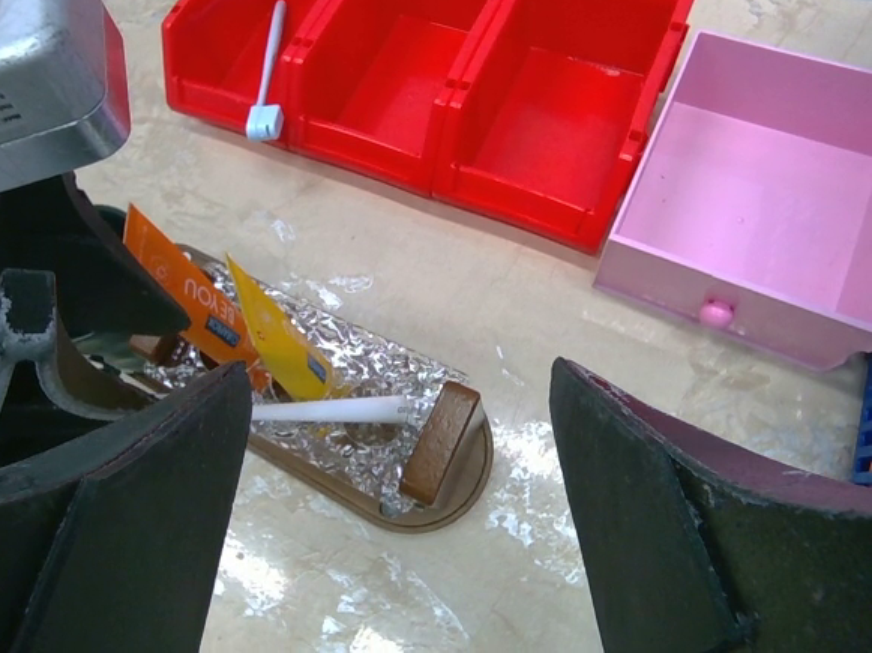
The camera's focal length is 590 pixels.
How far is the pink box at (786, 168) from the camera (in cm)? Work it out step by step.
Real size ≈ 18.3 cm
Opposite edges: (725, 333), (827, 62)
Size in the image = sqrt((827 - 725)^2 + (333 - 62)^2) = 290 px
Depth = focal length * real size / size in the image = 590 * 18.3 / 290 = 37.2 cm
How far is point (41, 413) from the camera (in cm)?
17.4
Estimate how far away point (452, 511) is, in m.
0.343
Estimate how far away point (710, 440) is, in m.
0.093
